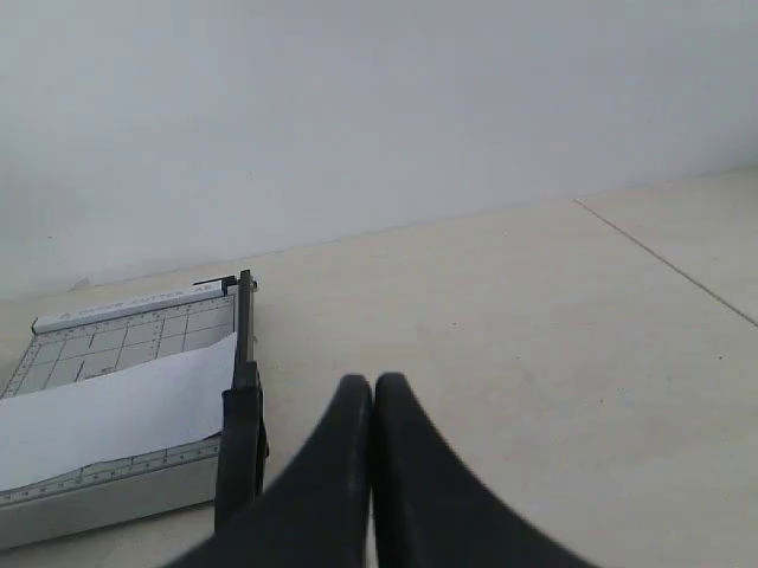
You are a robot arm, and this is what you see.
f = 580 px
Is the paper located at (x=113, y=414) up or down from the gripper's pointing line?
For pointing at the paper located at (x=113, y=414), the required vertical shift in the gripper's own frame is down.
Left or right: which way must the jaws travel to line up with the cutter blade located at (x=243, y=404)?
I'm going with left.
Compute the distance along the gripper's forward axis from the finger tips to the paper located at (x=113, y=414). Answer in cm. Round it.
24 cm more.
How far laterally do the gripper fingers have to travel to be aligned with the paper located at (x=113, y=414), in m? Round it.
I'd say 0.17 m left.
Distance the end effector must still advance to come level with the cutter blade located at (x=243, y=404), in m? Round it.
0.18 m from the fingertips.
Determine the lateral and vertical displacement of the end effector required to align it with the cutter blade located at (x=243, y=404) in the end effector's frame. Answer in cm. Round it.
Move the gripper 7 cm left and 12 cm down.
